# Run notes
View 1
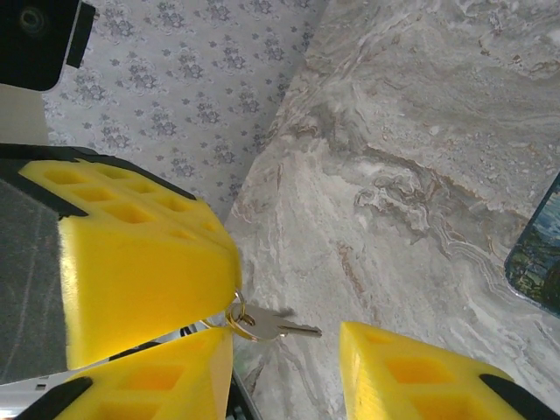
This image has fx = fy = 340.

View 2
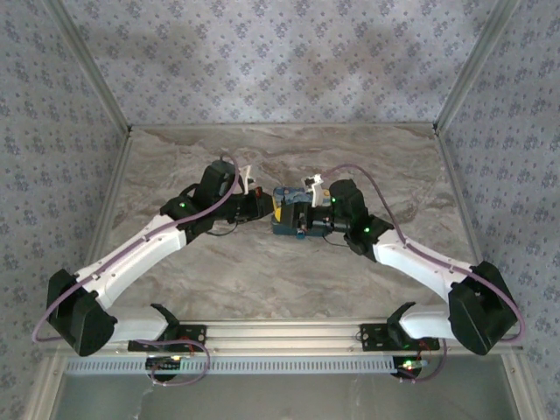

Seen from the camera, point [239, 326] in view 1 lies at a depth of 8.9 centimetres.
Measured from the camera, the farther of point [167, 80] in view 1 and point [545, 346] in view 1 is point [167, 80] in view 1.
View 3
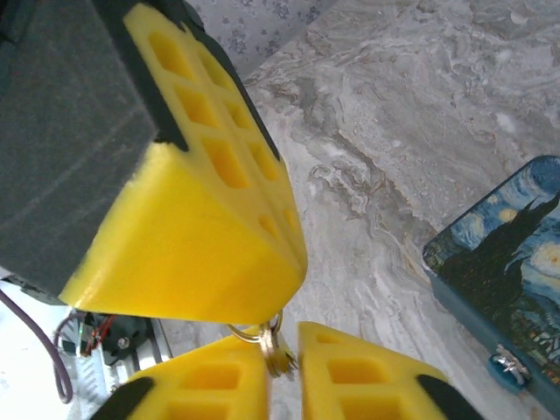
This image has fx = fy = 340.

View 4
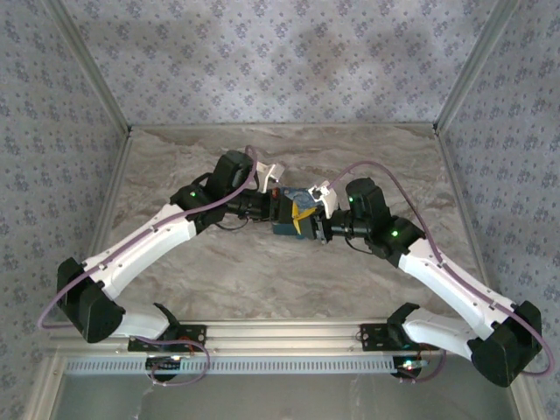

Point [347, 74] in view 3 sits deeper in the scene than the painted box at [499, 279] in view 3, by 30.4 centimetres.
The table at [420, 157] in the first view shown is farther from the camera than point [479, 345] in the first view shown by 9.8 centimetres.
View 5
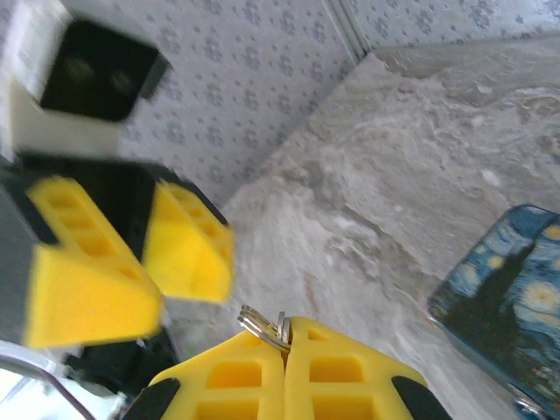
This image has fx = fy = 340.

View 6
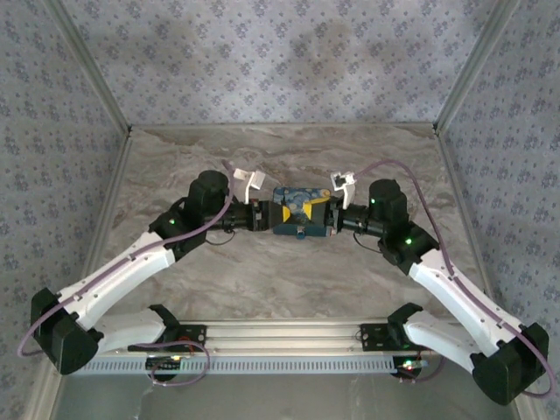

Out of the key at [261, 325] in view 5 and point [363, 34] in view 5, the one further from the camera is point [363, 34] in view 5.
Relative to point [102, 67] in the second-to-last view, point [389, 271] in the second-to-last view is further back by 27.4 centimetres.
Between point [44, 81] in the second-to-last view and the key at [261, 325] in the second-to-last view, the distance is 12.2 centimetres.
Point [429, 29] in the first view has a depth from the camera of 39.0 centimetres.
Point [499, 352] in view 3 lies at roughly 22.9 centimetres from the camera.
